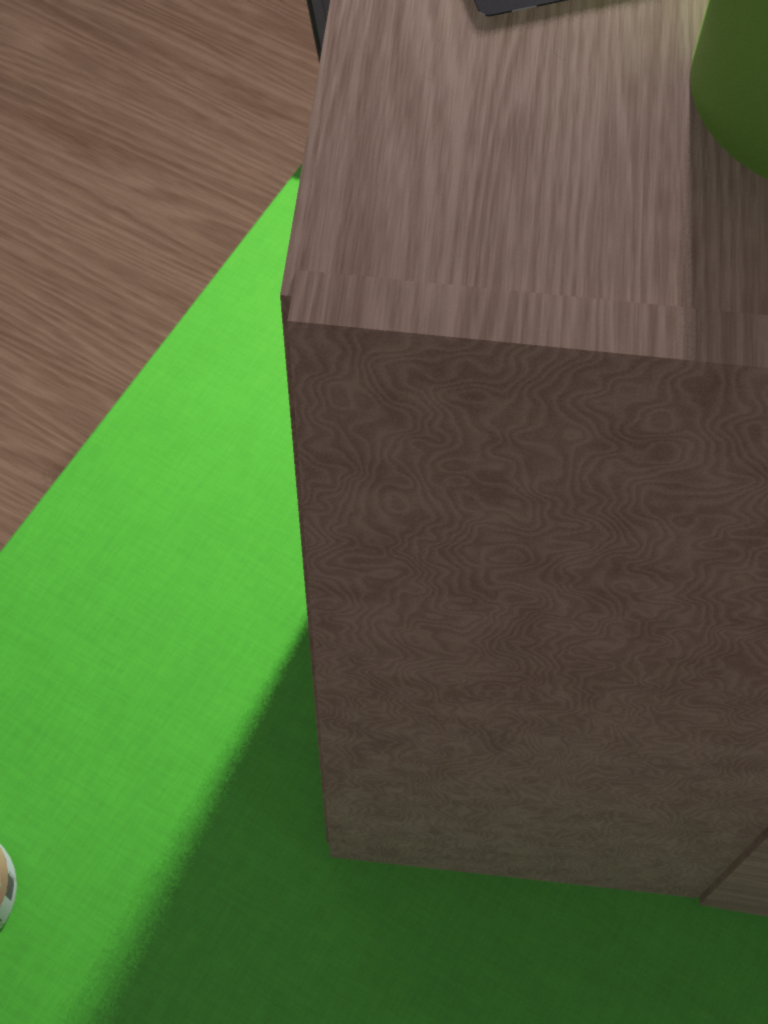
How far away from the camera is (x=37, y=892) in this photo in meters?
0.957

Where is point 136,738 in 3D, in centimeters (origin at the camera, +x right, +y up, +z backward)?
(-17.4, -15.9, -100.6)

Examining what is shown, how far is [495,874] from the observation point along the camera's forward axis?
96.3 cm

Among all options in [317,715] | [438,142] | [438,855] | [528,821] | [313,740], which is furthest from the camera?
[313,740]

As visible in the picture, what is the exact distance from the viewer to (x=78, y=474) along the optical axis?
3.612ft

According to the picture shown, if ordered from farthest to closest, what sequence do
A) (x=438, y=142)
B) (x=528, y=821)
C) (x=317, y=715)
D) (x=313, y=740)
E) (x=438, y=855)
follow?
(x=313, y=740) → (x=438, y=855) → (x=528, y=821) → (x=317, y=715) → (x=438, y=142)

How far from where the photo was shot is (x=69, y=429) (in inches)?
74.07

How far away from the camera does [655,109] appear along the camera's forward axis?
44.4 cm

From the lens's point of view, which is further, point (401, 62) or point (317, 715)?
point (317, 715)

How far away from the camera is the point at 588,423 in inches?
17.22

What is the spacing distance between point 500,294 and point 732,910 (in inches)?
26.20

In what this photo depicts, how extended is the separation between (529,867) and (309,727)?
0.604ft

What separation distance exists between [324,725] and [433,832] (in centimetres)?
19.5

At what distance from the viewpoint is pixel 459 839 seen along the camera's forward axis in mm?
892

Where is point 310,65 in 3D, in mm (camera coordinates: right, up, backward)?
(-112, 679, -2177)

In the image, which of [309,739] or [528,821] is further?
[309,739]

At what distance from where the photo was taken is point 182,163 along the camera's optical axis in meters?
2.087

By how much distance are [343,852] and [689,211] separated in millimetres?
627

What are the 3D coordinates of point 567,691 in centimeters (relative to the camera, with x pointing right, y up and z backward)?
(8.2, -8.1, -64.3)

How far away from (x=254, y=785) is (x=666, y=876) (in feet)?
0.932

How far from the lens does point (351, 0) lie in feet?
1.520

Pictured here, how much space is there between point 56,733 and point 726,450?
2.229 ft
